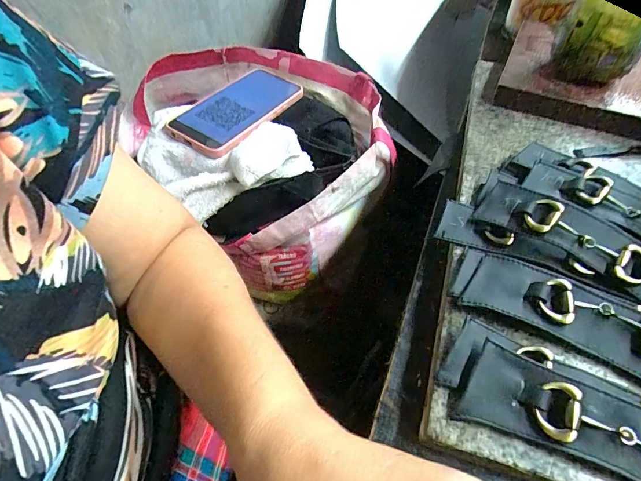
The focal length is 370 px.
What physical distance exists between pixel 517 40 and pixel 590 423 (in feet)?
1.310

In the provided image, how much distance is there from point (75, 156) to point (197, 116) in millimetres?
255

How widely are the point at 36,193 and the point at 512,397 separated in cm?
24.3

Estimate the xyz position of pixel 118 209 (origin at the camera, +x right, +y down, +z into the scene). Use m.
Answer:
(-0.123, -0.019, 0.230)

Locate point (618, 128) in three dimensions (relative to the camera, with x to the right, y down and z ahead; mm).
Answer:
(265, -100, 326)

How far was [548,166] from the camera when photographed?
0.272 meters

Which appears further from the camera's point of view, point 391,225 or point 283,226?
point 391,225

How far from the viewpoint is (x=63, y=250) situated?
7.32 inches

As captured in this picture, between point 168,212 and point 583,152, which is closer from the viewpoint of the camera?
point 168,212

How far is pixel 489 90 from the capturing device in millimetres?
355

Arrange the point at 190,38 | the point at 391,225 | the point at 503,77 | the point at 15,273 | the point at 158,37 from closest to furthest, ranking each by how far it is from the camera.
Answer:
the point at 15,273 → the point at 503,77 → the point at 391,225 → the point at 158,37 → the point at 190,38

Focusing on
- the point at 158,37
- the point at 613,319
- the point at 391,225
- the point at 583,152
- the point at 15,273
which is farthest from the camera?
the point at 158,37

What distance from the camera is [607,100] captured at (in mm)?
323

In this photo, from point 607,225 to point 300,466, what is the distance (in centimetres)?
23.9

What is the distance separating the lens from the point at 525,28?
436 millimetres

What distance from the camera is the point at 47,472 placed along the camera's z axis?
17.9 centimetres

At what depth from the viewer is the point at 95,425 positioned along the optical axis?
0.715ft

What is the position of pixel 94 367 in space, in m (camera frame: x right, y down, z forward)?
(-0.123, 0.069, 0.206)

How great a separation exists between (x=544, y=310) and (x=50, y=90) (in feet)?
0.918

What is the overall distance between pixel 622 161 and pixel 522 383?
9.35 inches

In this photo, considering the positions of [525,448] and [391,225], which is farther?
[391,225]

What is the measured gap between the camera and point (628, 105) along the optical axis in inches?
12.68

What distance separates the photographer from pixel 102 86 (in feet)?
0.690
